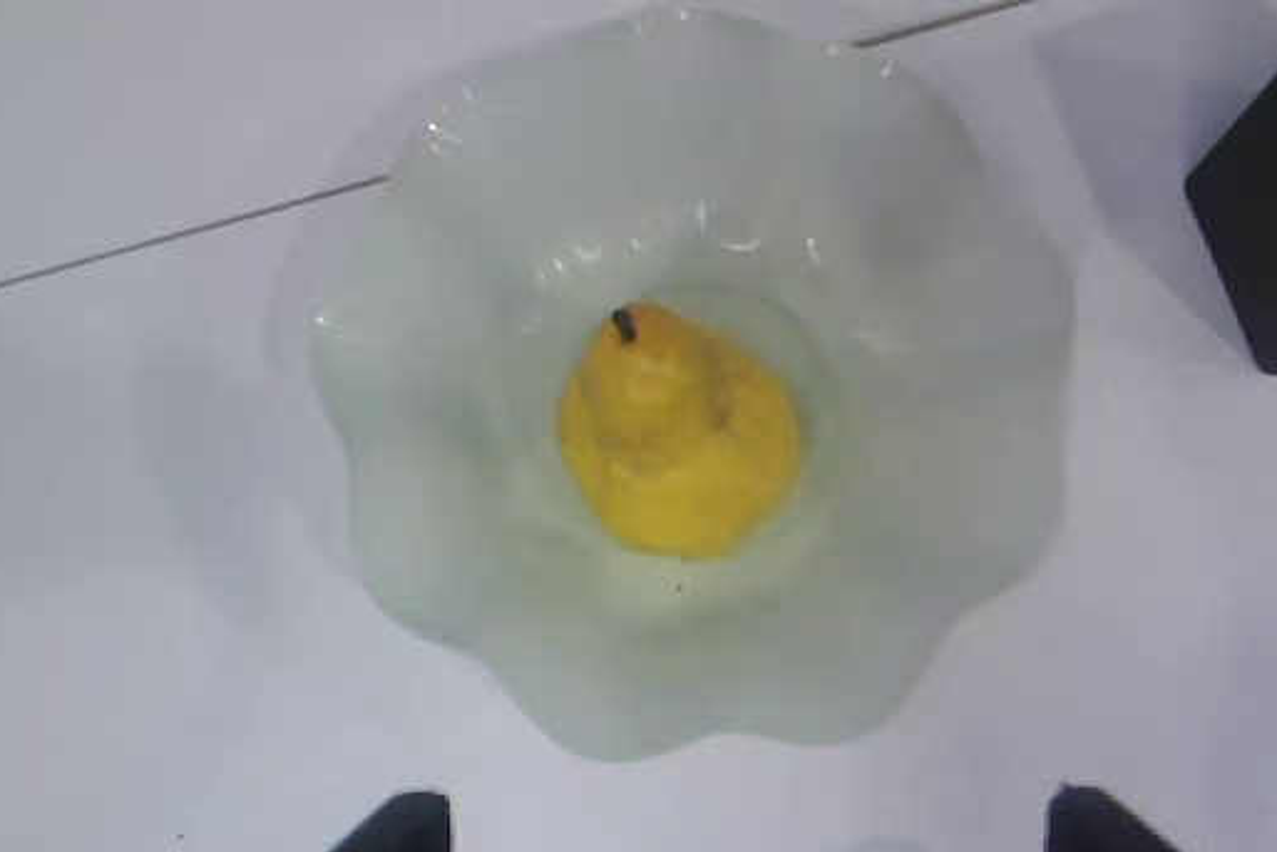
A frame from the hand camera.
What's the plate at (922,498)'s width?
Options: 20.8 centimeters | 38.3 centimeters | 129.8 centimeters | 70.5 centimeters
20.8 centimeters
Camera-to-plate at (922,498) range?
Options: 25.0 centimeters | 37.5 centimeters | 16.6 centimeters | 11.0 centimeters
37.5 centimeters
